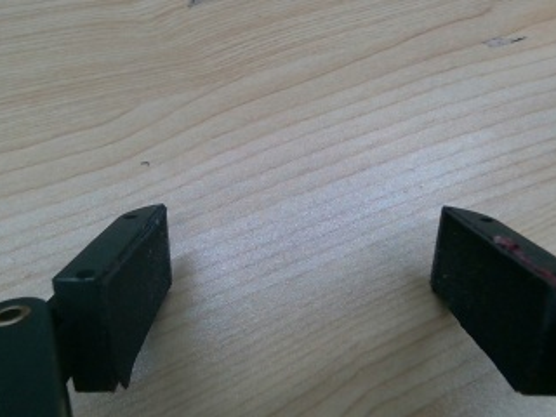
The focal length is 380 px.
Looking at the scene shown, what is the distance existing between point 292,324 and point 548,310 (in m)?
0.059

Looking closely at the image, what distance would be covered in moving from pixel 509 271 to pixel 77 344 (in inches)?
3.07

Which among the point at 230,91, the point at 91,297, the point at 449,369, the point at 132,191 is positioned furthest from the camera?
the point at 230,91

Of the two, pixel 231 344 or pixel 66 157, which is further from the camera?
pixel 66 157

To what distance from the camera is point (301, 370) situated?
0.098 m

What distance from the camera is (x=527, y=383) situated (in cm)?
6.8

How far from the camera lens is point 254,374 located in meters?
0.097

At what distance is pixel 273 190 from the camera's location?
0.401 feet

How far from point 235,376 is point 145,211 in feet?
0.158

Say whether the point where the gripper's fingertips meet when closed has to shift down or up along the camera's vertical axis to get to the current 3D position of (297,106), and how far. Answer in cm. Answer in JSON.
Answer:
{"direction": "up", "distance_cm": 4.5}

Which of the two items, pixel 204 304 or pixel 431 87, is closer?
pixel 204 304

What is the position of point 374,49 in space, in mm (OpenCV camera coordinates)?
(39, -65, 155)

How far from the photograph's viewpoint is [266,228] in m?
0.116

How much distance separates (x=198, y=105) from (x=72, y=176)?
0.165 ft

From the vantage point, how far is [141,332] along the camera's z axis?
0.074m

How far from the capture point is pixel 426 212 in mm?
120

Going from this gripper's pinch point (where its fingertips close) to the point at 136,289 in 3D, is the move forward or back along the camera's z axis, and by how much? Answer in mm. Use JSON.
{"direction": "back", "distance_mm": 41}

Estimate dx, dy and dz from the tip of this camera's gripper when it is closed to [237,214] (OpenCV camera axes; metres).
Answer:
(-0.019, -0.006, 0.004)

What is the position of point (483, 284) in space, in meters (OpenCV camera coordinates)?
(0.042, 0.015, 0.077)

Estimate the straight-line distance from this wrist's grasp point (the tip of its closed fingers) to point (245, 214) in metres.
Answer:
0.017

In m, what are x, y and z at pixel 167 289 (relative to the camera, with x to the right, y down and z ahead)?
(-0.030, 0.022, 0.101)

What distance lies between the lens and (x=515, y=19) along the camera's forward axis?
0.166 meters

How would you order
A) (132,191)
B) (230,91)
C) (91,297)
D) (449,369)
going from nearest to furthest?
1. (91,297)
2. (449,369)
3. (132,191)
4. (230,91)

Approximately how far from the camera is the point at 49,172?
0.401 feet

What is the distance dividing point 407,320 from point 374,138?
62 millimetres

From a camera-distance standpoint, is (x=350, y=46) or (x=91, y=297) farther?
(x=350, y=46)
